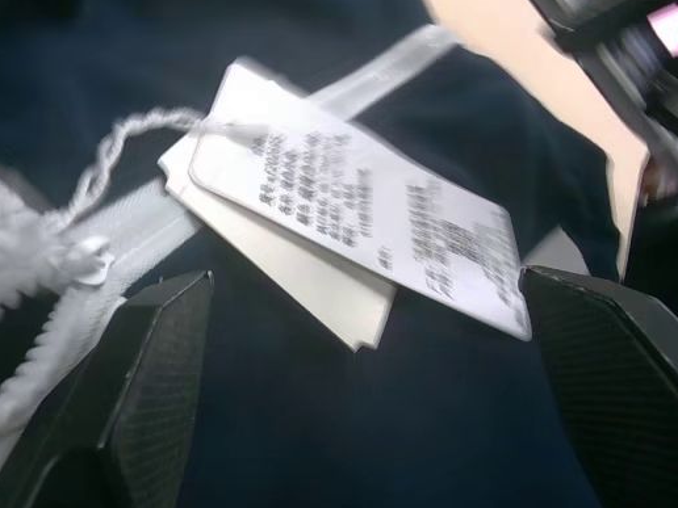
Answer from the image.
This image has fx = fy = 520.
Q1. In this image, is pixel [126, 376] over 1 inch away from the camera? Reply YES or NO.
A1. YES

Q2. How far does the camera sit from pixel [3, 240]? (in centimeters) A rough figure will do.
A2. around 8 centimeters

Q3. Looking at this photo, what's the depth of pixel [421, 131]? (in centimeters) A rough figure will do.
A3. around 21 centimeters

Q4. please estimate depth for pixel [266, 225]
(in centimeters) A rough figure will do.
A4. around 12 centimeters

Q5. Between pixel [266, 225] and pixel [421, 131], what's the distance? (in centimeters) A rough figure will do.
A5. around 11 centimeters

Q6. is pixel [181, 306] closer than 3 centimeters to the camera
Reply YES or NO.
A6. NO

